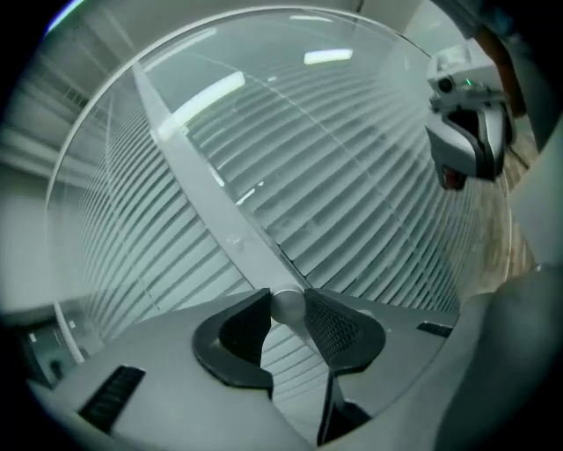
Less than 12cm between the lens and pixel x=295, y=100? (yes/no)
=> No
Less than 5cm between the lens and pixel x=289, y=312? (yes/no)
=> No
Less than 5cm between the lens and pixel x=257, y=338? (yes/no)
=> No
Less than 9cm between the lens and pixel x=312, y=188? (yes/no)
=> No
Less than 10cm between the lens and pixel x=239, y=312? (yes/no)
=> Yes
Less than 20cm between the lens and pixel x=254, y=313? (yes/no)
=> Yes
